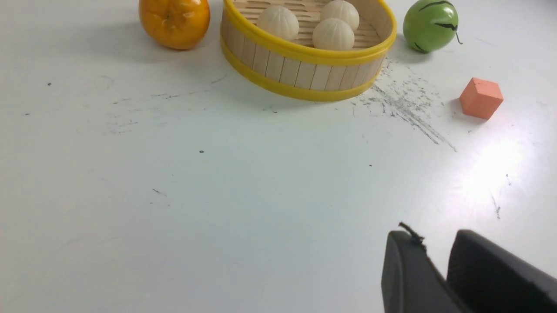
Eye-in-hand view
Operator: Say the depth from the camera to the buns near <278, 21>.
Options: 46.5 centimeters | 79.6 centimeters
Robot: 46.5 centimeters
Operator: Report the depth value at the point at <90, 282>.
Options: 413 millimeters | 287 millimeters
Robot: 287 millimeters
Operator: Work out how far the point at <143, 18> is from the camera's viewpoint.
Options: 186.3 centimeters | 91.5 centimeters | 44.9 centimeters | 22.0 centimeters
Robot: 44.9 centimeters
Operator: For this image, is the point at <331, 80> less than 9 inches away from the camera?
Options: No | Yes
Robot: No
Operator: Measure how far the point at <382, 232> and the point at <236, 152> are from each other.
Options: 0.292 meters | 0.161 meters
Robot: 0.161 meters
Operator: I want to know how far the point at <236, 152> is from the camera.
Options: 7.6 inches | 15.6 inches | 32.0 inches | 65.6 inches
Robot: 15.6 inches
